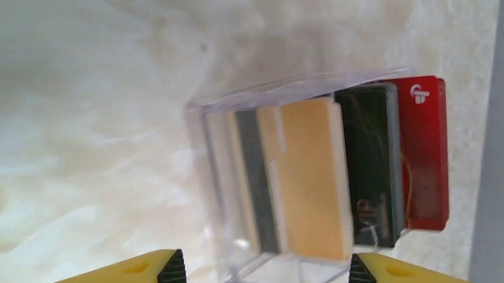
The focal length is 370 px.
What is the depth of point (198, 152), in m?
0.188
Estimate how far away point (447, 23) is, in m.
0.399
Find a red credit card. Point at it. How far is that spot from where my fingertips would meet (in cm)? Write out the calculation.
Where the fingertips would meet: pixel (268, 269), depth ≈ 9.4 cm
Red credit card: pixel (422, 93), depth ≈ 19.6 cm
Forward = object depth - fingertip depth = 19.6 - 9.4 = 10.2 cm
Right of the fingertips ≈ 8.4 cm
Down from the fingertips ≈ -5.7 cm
Distance = √(forward² + right² + down²) = √(10.2² + 8.4² + (-5.7)²) = 14.4 cm
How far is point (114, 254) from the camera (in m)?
0.161
